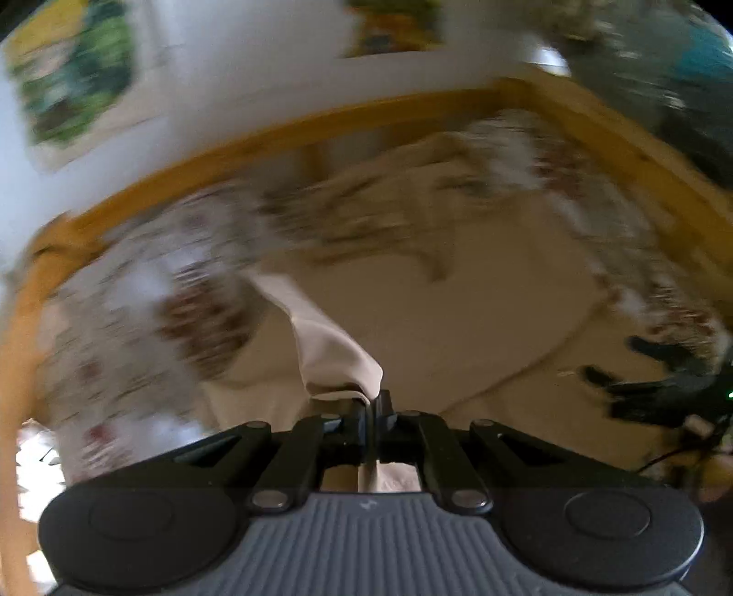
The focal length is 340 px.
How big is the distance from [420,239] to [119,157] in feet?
1.915

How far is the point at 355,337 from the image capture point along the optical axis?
483mm

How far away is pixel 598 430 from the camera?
0.364 m

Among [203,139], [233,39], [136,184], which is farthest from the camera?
[203,139]

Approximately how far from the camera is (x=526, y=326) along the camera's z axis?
47.5cm

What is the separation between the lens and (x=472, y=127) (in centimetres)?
61.3

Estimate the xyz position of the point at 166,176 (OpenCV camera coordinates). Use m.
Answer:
(-0.361, -0.249, 0.489)

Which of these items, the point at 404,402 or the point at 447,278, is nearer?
the point at 404,402

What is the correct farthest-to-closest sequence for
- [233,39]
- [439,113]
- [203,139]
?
[439,113] → [203,139] → [233,39]

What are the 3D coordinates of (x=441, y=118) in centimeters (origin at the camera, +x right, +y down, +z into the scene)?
(15.7, -42.5, 62.8)

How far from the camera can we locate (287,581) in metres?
0.038

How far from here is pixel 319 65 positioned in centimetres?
51.0

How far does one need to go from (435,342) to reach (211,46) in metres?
0.627

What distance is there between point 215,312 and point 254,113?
386 millimetres

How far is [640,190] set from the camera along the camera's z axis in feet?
1.611

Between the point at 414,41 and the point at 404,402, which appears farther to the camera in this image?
the point at 414,41

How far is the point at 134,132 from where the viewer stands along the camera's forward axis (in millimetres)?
442

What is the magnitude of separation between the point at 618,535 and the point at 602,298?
1.749 feet

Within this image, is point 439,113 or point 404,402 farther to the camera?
point 439,113

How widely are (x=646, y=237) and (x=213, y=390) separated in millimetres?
784

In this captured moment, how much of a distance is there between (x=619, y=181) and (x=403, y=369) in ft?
1.931

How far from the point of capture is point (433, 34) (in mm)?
523

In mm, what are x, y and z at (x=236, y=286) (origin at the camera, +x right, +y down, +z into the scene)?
(-208, -47, 501)
